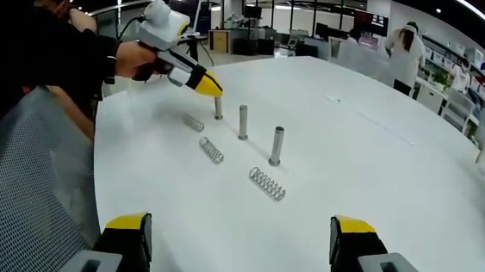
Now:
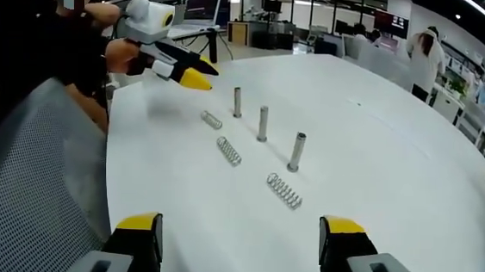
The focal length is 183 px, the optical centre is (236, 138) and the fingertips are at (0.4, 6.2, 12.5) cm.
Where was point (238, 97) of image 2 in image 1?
[218, 101]
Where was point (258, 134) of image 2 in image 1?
[239, 133]
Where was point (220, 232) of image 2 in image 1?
[205, 227]
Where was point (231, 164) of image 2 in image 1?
[214, 162]
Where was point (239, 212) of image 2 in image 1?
[224, 206]
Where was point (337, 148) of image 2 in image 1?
[318, 142]
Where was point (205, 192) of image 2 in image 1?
[189, 190]
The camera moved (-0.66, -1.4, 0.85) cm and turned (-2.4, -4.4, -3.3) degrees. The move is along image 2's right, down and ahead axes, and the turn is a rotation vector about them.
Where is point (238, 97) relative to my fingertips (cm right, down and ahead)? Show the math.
Match in image 1: (218, 101)
Lens distortion: small
Corrected for the turn = (218, 101) rotated by (2.4, 4.4, 3.3) degrees = (234, 93)
Parallax in x = 234 - 238 = -4 px, too small to triangulate
Depth ≈ 32.3 cm
Right of the camera = (x - centre x) · depth / focal length = (238 - 236) · 32.3 / 183 = 0.4 cm
Down from the camera = (y - centre y) · depth / focal length = (97 - 138) · 32.3 / 183 = -7.2 cm
From the fingertips = (right, down, depth) - fingertips = (0.4, -7.2, 32.3) - (0.4, 6.2, 12.5) = (0.0, -13.4, 19.8) cm
Between the fingers? no
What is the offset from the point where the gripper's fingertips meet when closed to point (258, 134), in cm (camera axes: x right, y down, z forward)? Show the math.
Match in image 1: (239, 133)
Lens distortion: small
Corrected for the turn = (239, 133) rotated by (2.4, 4.4, 3.3) degrees = (254, 126)
Parallax in y = 126 - 134 = -8 px, too small to triangulate
Depth ≈ 29.1 cm
Right of the camera = (x - centre x) · depth / focal length = (258 - 236) · 29.1 / 183 = 3.5 cm
Down from the camera = (y - centre y) · depth / focal length = (134 - 138) · 29.1 / 183 = -0.6 cm
From the fingertips = (right, down, depth) - fingertips = (3.5, -0.6, 29.1) - (0.4, 6.2, 12.5) = (3.1, -6.8, 16.6) cm
Between the fingers? no
